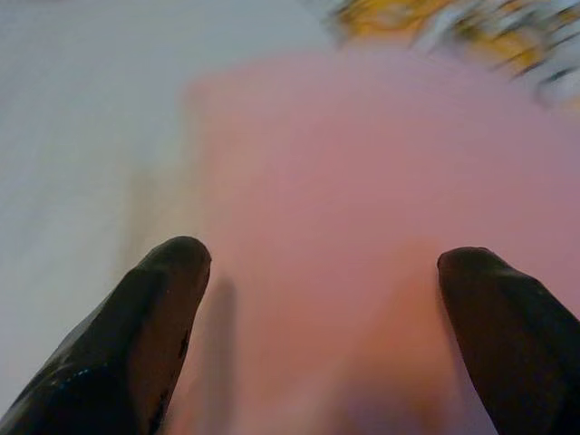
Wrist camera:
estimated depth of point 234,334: 11.5 cm
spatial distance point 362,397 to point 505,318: 4.1 cm
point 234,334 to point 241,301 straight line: 1.1 cm
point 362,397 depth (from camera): 9.4 cm
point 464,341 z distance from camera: 9.1 cm
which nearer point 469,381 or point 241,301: point 469,381
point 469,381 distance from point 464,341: 1.1 cm
